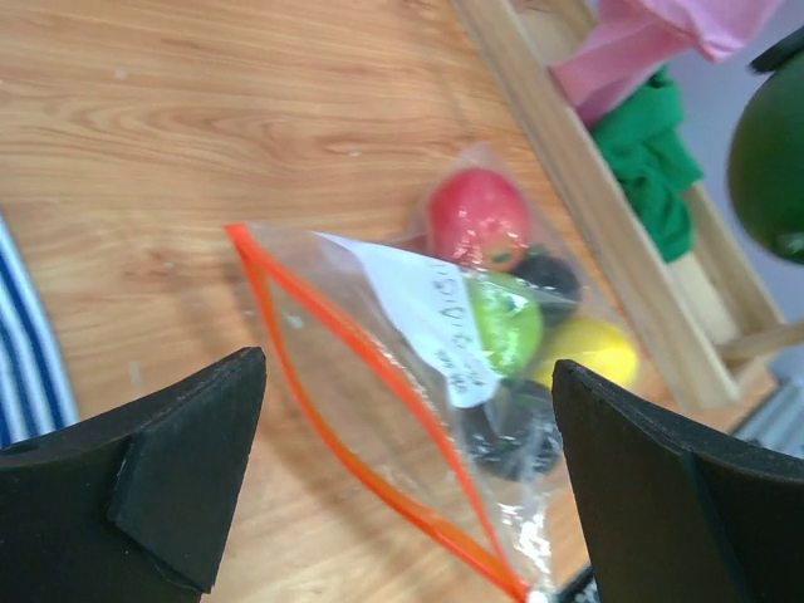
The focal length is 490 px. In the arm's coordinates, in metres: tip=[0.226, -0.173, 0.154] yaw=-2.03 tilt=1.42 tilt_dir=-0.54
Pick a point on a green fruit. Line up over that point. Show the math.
Green fruit: at (506, 310)
Spot straight below the gripper: (268, 460)
Gap right in the image ~ 0.112 m
Gap up in the image ~ 0.091 m
Image right, in the arm's axes = (cos(yaw), sin(yaw)) = (cos(-2.03), sin(-2.03)) = (-0.443, -0.896)
Image up, in the arm's axes = (-sin(yaw), cos(yaw)) = (0.896, -0.443)
Move = gap right * image right + gap up * image up = 0.112 * (-0.443, -0.896) + 0.091 * (0.896, -0.443) = (0.032, -0.141) m
Target = tip + move = (0.226, -0.173) + (0.032, -0.141) = (0.258, -0.314) m
Distance to move = sqrt(0.032**2 + (-0.141)**2) = 0.145 m
Already lined up (within 0.02 m)? 0.145 >= 0.02, so no
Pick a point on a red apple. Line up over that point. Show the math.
Red apple: at (479, 216)
Spot straight below the gripper: (268, 460)
Gap right in the image ~ 0.100 m
Gap up in the image ~ 0.165 m
Image right, in the arm's axes = (cos(yaw), sin(yaw)) = (cos(-2.03), sin(-2.03)) = (-0.443, -0.896)
Image up, in the arm's axes = (-sin(yaw), cos(yaw)) = (0.896, -0.443)
Move = gap right * image right + gap up * image up = 0.100 * (-0.443, -0.896) + 0.165 * (0.896, -0.443) = (0.104, -0.163) m
Target = tip + move = (0.226, -0.173) + (0.104, -0.163) = (0.330, -0.336) m
Distance to move = sqrt(0.104**2 + (-0.163)**2) = 0.193 m
Already lined up (within 0.02 m)? 0.193 >= 0.02, so no
